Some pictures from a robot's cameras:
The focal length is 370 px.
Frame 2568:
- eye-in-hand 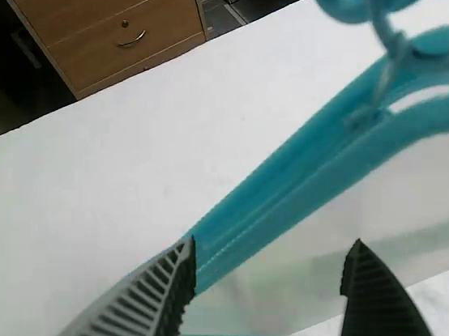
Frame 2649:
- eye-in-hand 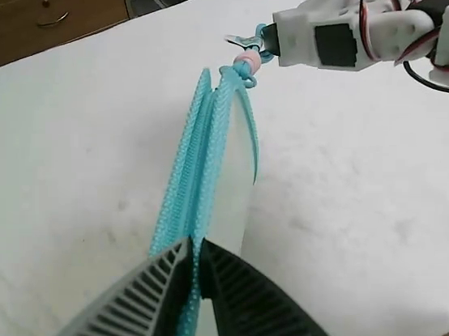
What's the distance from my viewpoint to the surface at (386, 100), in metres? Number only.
0.388
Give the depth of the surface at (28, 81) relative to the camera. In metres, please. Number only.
0.387
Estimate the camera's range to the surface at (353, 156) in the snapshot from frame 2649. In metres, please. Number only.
0.356
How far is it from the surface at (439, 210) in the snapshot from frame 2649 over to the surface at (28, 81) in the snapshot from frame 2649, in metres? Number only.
0.423
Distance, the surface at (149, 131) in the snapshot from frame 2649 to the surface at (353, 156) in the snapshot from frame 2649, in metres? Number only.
0.198
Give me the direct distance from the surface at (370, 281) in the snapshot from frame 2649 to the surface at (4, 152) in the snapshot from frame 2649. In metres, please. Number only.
0.348
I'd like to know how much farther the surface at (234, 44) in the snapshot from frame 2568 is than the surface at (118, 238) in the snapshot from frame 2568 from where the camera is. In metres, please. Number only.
0.075
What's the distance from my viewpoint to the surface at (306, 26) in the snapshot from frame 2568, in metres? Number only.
0.370
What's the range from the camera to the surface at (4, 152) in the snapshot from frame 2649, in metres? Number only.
0.348
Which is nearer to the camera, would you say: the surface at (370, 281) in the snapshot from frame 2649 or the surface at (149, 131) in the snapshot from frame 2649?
surface at (370, 281) in the snapshot from frame 2649
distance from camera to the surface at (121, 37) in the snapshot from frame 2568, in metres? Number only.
1.105
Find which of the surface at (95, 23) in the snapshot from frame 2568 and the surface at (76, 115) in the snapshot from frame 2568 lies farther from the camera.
surface at (95, 23) in the snapshot from frame 2568
